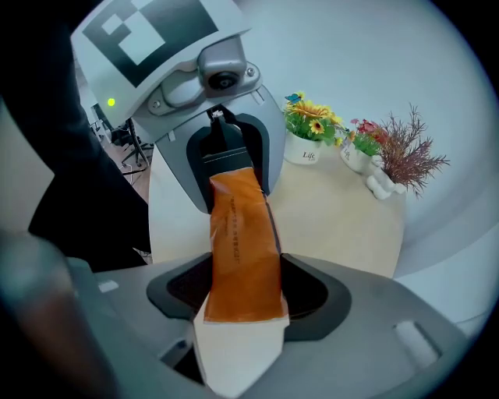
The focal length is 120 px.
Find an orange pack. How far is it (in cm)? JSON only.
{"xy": [245, 293], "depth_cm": 8.6}
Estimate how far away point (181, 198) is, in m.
0.224
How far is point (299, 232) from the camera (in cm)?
20.2
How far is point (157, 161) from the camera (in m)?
0.293
